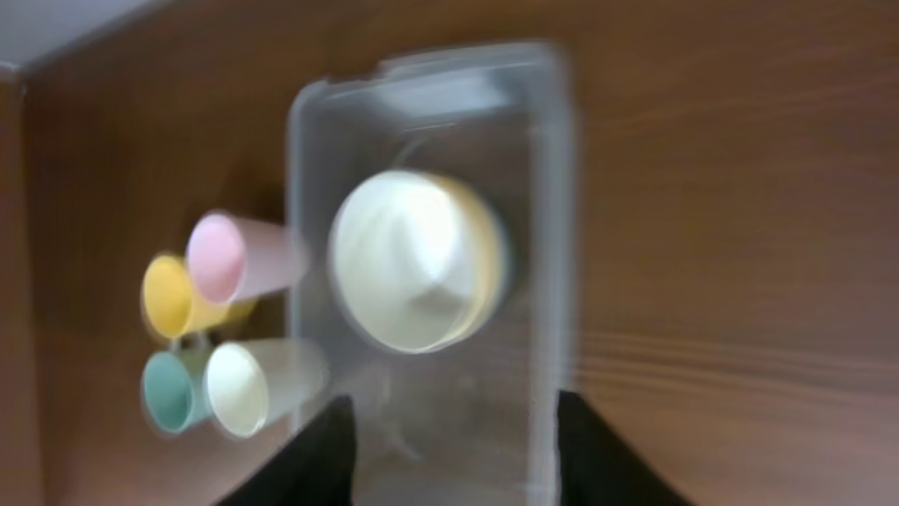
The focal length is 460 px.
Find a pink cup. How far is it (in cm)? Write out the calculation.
Pixel: (247, 260)
Endpoints: (236, 300), (255, 221)
Span in the image = √((255 − 236)² + (300 − 221)²) = 81 px
True span ≈ 7.0 cm
Distance from the camera = focal length × true span / span in the image = 460 × 7.0 / 81 = 39.8 cm
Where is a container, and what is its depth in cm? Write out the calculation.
Pixel: (460, 113)
Endpoints: (306, 275), (571, 273)
Span in the image = √((571 − 306)² + (275 − 273)²) = 265 px
True span ≈ 19.3 cm
Distance from the camera = focal length × true span / span in the image = 460 × 19.3 / 265 = 33.5 cm
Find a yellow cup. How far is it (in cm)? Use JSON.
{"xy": [179, 314], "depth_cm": 44.5}
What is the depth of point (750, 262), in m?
0.275
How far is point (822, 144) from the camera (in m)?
0.257
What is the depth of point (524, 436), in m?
0.347
